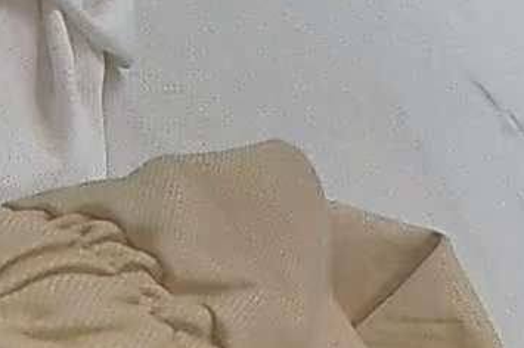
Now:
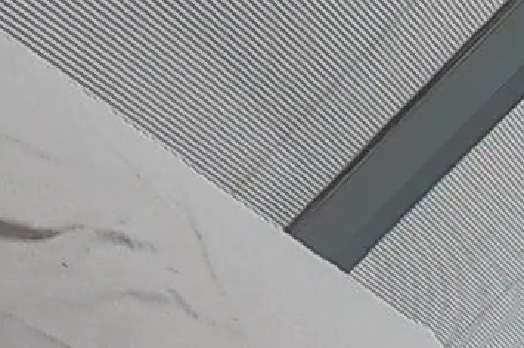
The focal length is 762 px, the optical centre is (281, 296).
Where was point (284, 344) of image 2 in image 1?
[504, 40]
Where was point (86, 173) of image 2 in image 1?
out of view
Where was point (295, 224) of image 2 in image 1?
out of view
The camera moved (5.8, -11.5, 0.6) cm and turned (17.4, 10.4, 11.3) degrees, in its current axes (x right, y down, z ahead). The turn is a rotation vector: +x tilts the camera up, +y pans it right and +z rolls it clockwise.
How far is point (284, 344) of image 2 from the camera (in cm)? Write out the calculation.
Same point in image 1: (504, 40)
Lens distortion: too large to triangulate
Depth by eye ~ 91.8 cm
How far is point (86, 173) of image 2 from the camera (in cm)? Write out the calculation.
Same point in image 1: out of view, so can't triangulate
Depth by eye ~ 84.1 cm
